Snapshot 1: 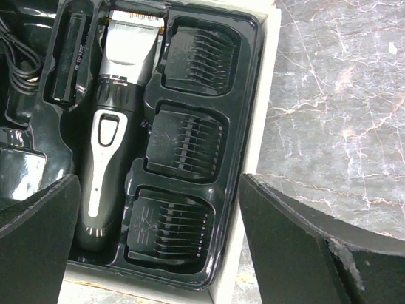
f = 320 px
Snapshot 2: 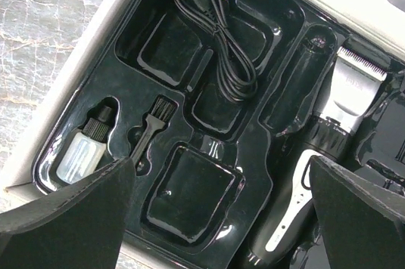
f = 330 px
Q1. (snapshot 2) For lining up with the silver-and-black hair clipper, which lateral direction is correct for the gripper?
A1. right

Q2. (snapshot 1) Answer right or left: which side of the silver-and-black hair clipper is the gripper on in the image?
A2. right

